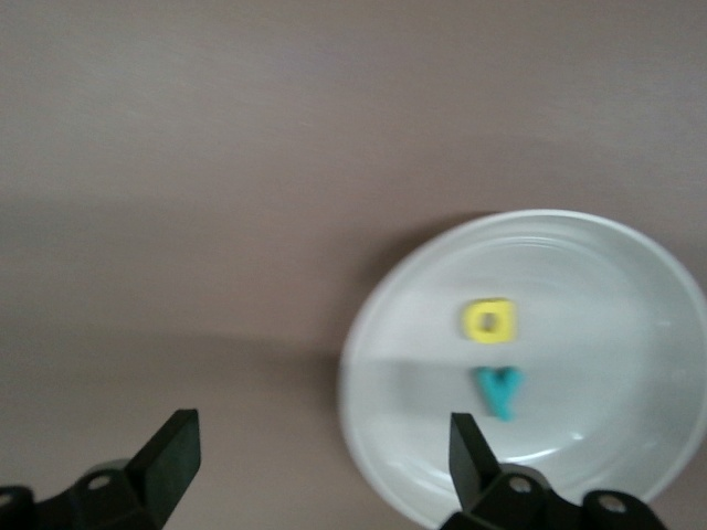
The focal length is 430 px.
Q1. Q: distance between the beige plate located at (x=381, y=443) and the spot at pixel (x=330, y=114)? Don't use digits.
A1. Nineteen centimetres.

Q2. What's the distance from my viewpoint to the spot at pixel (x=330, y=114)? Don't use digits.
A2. Twenty-two centimetres.

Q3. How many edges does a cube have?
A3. Twelve edges

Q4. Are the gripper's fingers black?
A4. Yes, they're black

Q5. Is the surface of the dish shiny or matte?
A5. Shiny, with bright reflections

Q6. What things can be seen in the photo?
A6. A round white plate, a yellow piece and a teal piece on it, a plain brownish-grey surface, and two black gripper fingers.

